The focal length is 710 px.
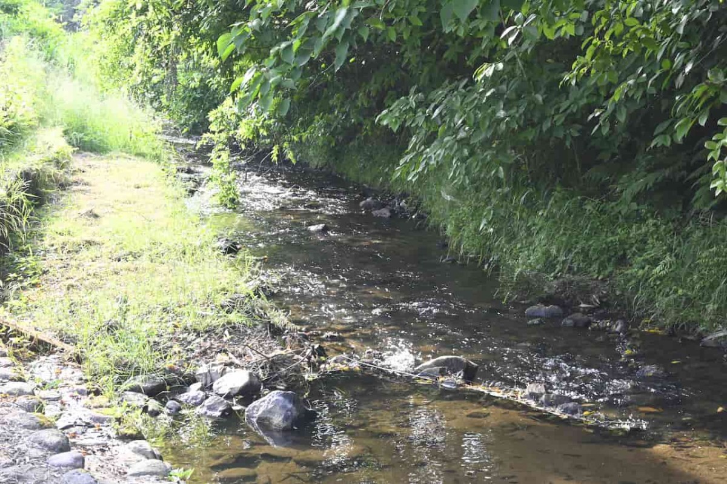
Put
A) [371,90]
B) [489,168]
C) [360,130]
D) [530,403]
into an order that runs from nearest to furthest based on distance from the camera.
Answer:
[530,403] → [489,168] → [371,90] → [360,130]

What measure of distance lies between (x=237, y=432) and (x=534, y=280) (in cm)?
387

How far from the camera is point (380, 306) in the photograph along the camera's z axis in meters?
6.71

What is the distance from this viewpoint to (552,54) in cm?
705

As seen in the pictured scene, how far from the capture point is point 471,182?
330 inches

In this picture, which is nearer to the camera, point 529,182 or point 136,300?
point 136,300

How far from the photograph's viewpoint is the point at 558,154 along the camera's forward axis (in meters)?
7.57

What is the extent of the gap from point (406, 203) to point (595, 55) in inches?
260

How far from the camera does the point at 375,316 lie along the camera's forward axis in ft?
21.1

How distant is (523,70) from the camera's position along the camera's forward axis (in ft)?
20.6

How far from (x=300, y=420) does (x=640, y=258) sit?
3.48 m

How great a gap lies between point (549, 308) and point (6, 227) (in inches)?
212

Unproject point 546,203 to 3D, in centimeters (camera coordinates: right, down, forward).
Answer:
(197, -41, 762)

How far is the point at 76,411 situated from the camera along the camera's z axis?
12.9 feet

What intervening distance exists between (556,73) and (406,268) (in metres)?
2.82

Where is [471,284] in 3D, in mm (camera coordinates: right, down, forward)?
(1144, 451, 7555)

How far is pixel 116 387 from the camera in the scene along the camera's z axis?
14.5 ft

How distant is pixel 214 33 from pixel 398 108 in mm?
3391

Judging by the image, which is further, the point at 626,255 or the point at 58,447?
the point at 626,255

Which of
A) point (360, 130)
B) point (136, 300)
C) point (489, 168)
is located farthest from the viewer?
point (360, 130)

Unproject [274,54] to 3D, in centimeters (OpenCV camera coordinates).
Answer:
(-38, -79, 301)

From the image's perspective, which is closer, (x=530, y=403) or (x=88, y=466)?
(x=88, y=466)

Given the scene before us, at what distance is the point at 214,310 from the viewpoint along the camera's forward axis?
18.3ft
